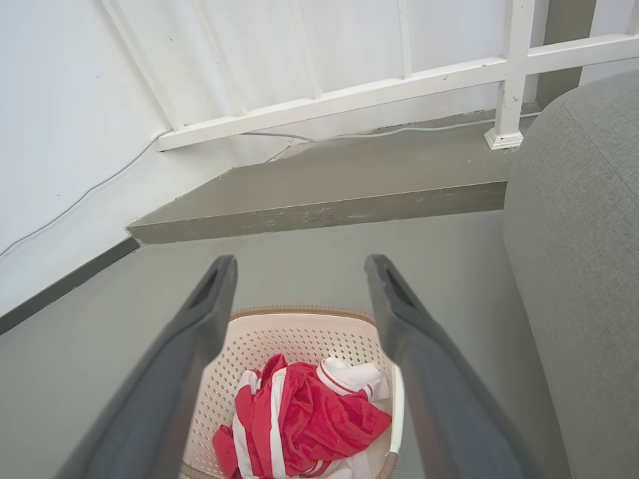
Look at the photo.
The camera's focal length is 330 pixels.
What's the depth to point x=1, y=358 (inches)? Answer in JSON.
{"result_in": 29.3}
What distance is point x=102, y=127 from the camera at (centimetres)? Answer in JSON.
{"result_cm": 75.9}
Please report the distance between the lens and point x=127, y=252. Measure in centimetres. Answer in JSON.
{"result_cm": 93.8}
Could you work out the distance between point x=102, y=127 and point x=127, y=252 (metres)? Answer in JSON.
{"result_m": 0.369}
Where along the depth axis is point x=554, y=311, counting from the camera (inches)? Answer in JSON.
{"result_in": 13.2}
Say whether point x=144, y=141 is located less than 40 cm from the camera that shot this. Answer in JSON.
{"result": false}
